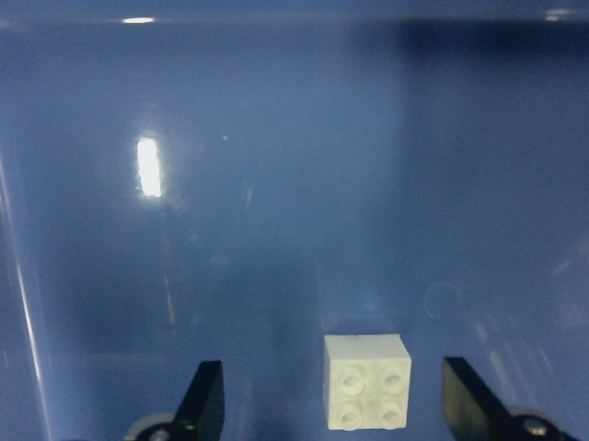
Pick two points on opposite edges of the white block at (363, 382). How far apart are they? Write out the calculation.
Actual size ~ 3.3 cm
Edge pixels: (324, 382), (409, 382)
Size in pixels = 409 - 324 = 85 px
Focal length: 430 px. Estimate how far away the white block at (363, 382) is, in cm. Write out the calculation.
Distance from the camera = focal length * actual size / size in pixels = 430 * 3.3 / 85 = 16.7 cm
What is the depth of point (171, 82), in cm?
15.6
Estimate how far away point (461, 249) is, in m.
0.176
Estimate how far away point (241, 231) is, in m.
0.170
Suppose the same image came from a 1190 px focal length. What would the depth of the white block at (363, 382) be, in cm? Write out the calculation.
Distance from the camera = focal length * actual size / size in pixels = 1190 * 3.3 / 85 = 46.2 cm
